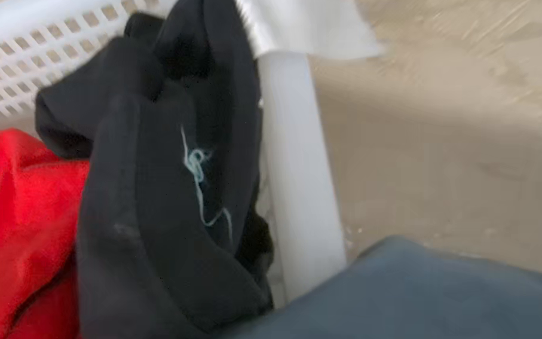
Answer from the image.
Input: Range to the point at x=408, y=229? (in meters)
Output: Estimated at 0.232 meters.
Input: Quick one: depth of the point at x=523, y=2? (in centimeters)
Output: Around 25.2 centimeters.
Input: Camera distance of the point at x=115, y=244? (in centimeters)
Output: The depth is 10.4 centimeters.
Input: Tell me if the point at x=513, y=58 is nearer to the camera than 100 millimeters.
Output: no
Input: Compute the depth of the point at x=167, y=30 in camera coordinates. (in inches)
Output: Close to 6.0 inches.
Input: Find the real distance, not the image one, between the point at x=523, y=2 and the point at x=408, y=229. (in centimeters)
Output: Approximately 12.1 centimeters.
